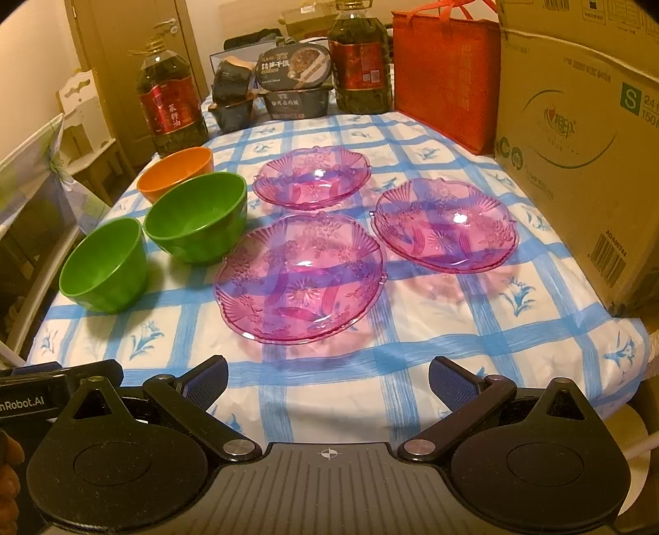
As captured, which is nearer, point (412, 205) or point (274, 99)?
point (412, 205)

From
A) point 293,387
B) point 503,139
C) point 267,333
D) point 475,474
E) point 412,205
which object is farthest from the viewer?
point 503,139

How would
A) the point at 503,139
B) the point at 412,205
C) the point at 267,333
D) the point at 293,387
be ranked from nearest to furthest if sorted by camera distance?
the point at 293,387, the point at 267,333, the point at 412,205, the point at 503,139

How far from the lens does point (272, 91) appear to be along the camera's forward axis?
69.9cm

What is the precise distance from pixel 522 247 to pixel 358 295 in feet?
0.774

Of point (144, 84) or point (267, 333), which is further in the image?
point (144, 84)

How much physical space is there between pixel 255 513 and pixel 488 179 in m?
0.551

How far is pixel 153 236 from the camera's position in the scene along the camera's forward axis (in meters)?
0.332

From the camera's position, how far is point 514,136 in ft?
1.395

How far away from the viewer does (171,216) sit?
41.1 cm

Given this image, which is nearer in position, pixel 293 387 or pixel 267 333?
pixel 293 387

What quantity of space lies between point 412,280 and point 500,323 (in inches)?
4.39

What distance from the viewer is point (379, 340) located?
293 mm

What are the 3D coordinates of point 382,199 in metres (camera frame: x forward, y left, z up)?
(0.388, -0.073, 0.111)

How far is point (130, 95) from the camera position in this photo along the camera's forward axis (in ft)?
5.183

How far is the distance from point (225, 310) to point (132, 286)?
161 mm

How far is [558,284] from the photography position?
30.1cm

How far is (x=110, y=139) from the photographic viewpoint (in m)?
1.395

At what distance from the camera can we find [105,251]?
1.271 ft

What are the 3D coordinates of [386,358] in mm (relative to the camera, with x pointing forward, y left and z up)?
(280, -56, -70)

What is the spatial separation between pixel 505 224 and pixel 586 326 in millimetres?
165

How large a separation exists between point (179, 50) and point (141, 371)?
2.133 m

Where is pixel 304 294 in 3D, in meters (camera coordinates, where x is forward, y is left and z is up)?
(0.350, 0.026, -0.011)
